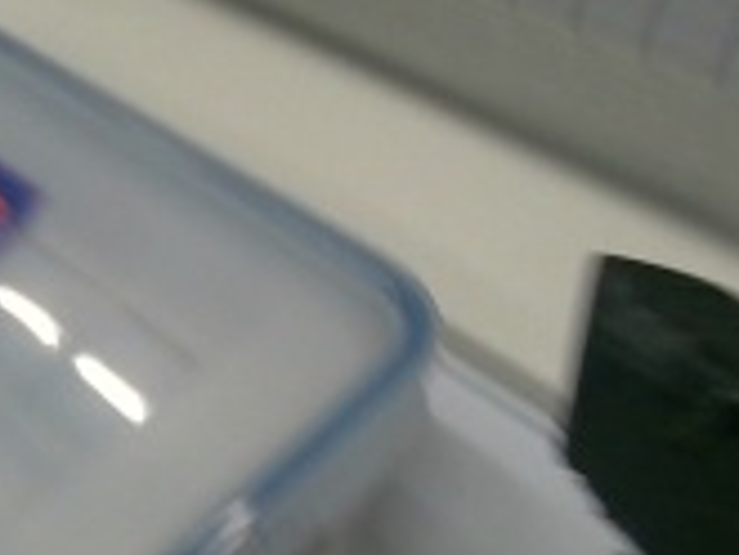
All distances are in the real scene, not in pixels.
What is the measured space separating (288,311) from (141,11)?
21.2 cm

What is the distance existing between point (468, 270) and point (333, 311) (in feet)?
0.316

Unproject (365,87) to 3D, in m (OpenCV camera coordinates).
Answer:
(-0.003, -0.063, 0.332)

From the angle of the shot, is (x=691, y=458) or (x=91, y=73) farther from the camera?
(x=91, y=73)

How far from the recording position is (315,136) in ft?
1.014

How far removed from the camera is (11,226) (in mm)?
183

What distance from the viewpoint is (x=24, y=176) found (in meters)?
0.194

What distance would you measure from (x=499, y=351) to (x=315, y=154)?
0.287 feet

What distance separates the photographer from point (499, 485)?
9.50 inches

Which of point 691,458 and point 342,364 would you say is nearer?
point 691,458

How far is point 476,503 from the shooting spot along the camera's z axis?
0.236 meters

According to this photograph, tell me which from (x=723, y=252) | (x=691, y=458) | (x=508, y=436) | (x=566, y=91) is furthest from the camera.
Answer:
(x=566, y=91)

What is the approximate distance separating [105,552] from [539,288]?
0.161 metres

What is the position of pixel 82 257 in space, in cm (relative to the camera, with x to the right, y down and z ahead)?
(-5.5, -0.4, 18.1)

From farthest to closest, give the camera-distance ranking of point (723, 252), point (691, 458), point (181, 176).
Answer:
point (723, 252) → point (181, 176) → point (691, 458)

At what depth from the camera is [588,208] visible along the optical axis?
0.298 m

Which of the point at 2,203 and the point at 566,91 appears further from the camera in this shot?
the point at 566,91

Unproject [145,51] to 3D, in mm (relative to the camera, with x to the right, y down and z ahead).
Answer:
(-78, -80, 333)

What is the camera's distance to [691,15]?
15.29 inches

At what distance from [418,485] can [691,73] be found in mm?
192

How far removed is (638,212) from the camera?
0.300 meters

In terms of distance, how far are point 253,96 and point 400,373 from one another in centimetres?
17.0

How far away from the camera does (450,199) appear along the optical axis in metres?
0.295
